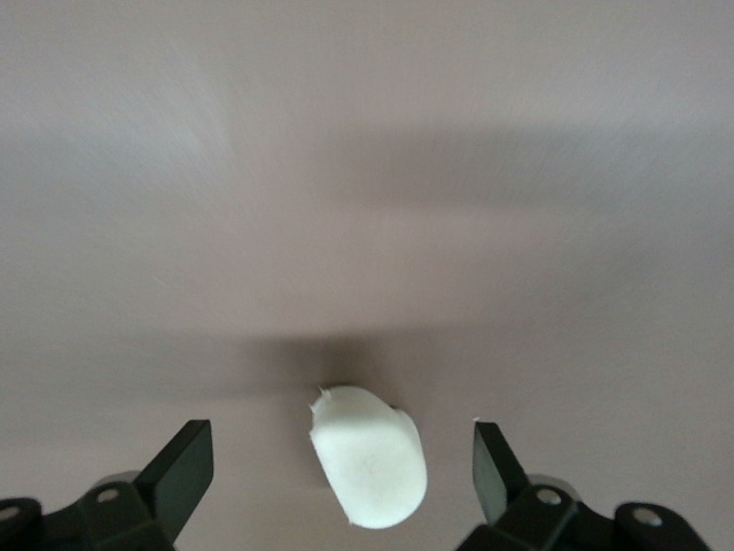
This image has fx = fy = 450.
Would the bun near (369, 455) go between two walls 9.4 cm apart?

Yes.

